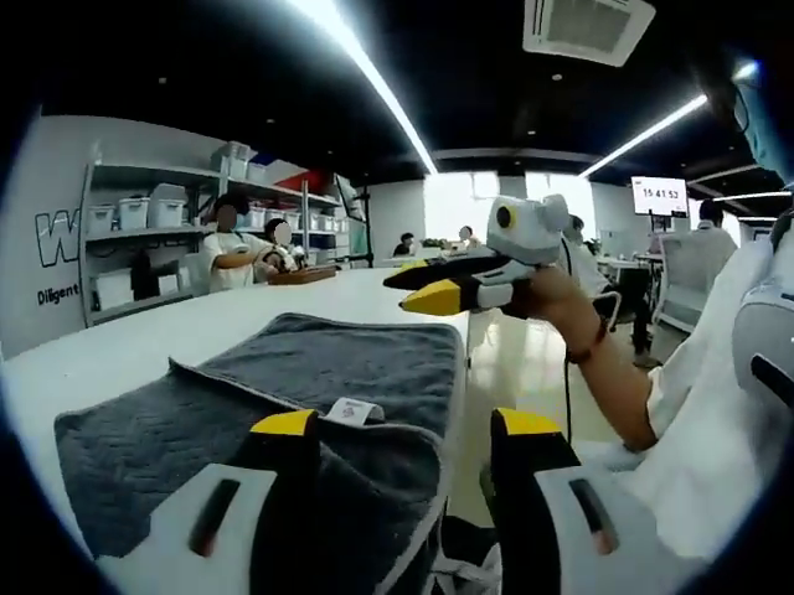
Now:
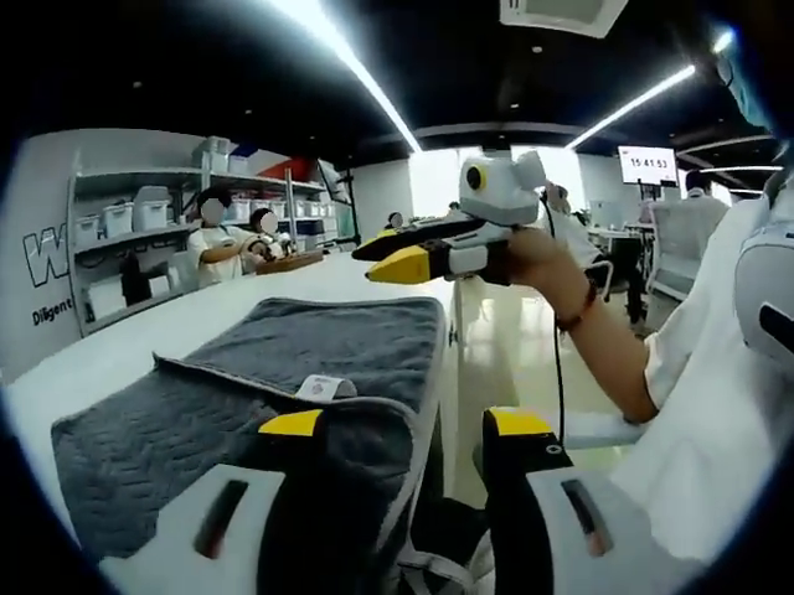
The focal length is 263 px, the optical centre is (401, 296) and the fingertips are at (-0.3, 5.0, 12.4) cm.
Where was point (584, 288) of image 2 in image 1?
[596, 324]
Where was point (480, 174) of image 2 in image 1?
[510, 214]
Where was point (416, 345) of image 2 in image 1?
[437, 371]
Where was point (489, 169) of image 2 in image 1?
[519, 210]
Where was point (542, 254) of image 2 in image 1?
[560, 292]
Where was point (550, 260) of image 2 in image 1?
[566, 298]
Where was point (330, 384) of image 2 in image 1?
[362, 409]
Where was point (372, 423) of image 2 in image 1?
[402, 449]
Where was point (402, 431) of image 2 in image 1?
[430, 458]
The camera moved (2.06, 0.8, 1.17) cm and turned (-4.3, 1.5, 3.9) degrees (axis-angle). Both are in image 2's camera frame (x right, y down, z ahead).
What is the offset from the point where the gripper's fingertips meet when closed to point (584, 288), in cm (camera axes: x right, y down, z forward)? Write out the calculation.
Match in image 1: (596, 324)
Lens distortion: too large to triangulate
Estimated depth ≈ 24.0 cm
Right of the camera ≈ 20.4 cm
Down from the camera ≈ -0.9 cm
Offset = (right, down, depth) - fingertips = (20.4, -0.9, 24.0) - (-0.3, 5.0, 12.4) = (20.7, -5.9, 11.6) cm
If I closed now, would that point be between the fingertips? no
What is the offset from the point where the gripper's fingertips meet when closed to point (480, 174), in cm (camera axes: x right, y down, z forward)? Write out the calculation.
Match in image 1: (510, 214)
Lens distortion: too large to triangulate
Estimated depth ≈ 21.5 cm
Right of the camera ≈ 7.3 cm
Down from the camera ≈ -11.2 cm
Offset = (right, down, depth) - fingertips = (7.3, -11.2, 21.5) - (-0.3, 5.0, 12.4) = (7.6, -16.2, 9.1) cm
If I closed now, would that point be between the fingertips? no
